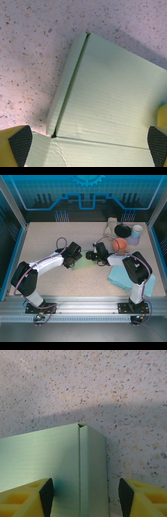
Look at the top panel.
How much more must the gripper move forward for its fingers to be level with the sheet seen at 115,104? 0.052 m
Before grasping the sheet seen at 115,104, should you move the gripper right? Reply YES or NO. YES
